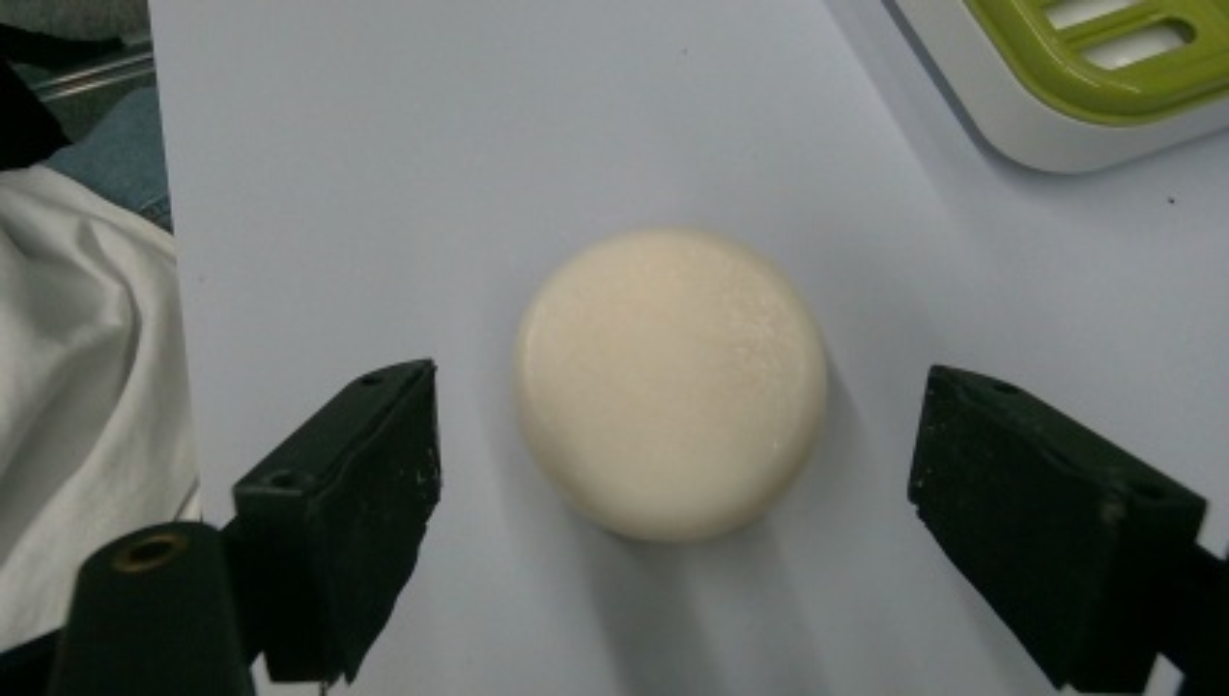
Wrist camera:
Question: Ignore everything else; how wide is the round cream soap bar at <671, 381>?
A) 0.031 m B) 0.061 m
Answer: B

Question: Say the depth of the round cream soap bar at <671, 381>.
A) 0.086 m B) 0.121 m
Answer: B

